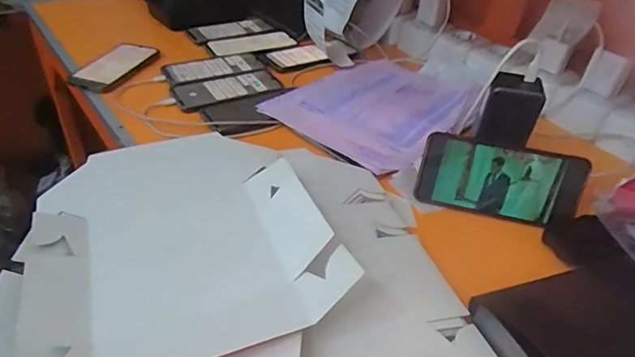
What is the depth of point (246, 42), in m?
0.897
